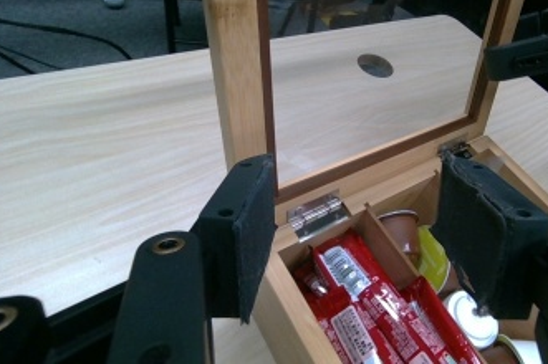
Is a rightward sweep from the image centre the one that risks meeting the lid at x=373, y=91? yes
One statement says the lid is right of the image centre; another says it is left. Which should be rejected, the first or the second? the second
If a waterline drawn on the image rose steadily from its bottom edge, which of the lid or the metal hinge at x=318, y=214 would it reach first? the metal hinge
